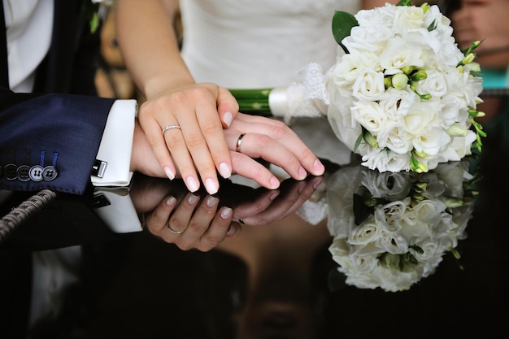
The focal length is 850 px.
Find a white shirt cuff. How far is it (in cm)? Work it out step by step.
Position in the image: (117, 145)
Edge pixels: (110, 185), (126, 99)
Size in pixels = sqrt((126 - 110)^2 + (185 - 99)^2) = 87 px
Physical size ≈ 9.9 cm
Distance = focal length * physical size / size in pixels = 850 * 9.9 / 87 = 96.7 cm
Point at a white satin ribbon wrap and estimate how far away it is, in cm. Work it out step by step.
Position in the image: (301, 96)
Edge pixels: (273, 114), (324, 81)
Size in pixels = sqrt((324 - 273)^2 + (114 - 81)^2) = 61 px
Physical size ≈ 7.8 cm
Distance = focal length * physical size / size in pixels = 850 * 7.8 / 61 = 108.7 cm
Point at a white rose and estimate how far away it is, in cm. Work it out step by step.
Position in the image: (386, 161)
Edge pixels: (362, 158), (409, 162)
Size in pixels = sqrt((409 - 362)^2 + (162 - 158)^2) = 47 px
Physical size ≈ 5.2 cm
Distance = focal length * physical size / size in pixels = 850 * 5.2 / 47 = 94.0 cm
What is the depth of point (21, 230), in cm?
80.4
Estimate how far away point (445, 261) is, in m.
0.741
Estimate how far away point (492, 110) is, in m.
1.216
